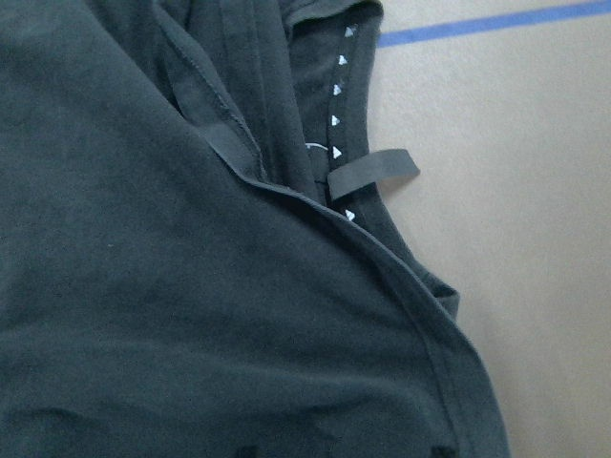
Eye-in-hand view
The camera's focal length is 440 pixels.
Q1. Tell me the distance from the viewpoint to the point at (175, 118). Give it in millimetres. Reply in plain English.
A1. The image puts the point at (175, 118) at a depth of 229 mm.

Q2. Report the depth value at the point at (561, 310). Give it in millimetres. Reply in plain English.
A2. Measured from the camera, the point at (561, 310) is 219 mm away.

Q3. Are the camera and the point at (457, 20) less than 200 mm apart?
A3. No.

